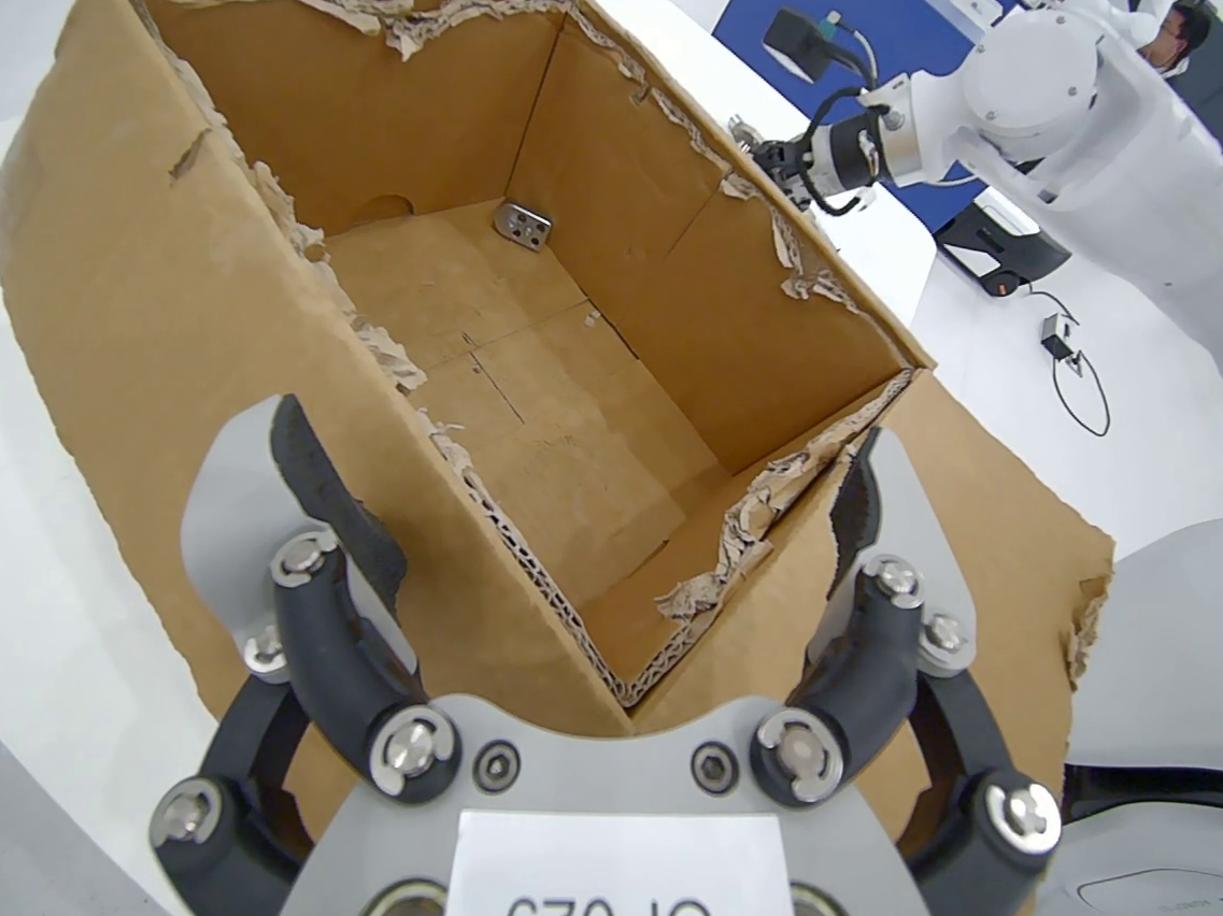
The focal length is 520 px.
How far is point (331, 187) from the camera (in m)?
0.31
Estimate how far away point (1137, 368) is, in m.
2.61
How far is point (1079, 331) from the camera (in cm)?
251.9
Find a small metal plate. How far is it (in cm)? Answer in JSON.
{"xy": [523, 226], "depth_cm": 40.3}
